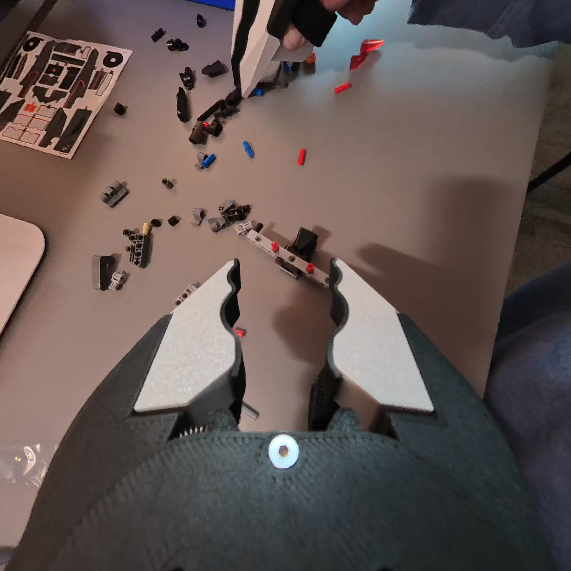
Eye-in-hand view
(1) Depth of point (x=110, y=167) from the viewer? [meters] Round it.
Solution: 0.25 m or so.
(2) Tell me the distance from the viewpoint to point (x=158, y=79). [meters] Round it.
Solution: That's 0.27 m.
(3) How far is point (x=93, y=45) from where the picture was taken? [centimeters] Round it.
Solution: It's about 29 cm away.
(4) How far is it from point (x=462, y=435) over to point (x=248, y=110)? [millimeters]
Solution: Around 294 mm, point to point.
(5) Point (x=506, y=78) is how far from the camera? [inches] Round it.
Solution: 9 in from the camera.
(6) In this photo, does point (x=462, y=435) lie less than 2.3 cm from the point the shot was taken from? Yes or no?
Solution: no
